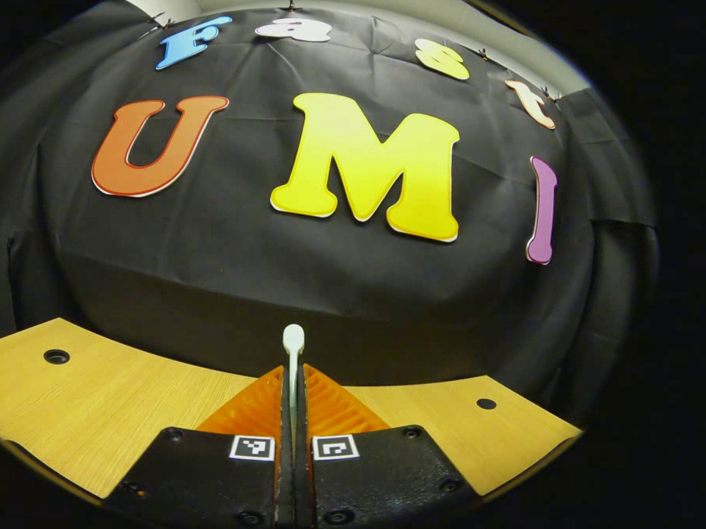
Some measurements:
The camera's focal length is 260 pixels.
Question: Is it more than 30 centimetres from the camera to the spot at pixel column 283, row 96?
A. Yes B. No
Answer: A

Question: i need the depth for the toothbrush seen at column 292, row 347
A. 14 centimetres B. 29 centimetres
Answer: A

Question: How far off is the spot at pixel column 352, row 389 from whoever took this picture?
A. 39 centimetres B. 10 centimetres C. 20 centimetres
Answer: A

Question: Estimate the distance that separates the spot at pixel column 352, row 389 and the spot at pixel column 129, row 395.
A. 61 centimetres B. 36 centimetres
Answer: B

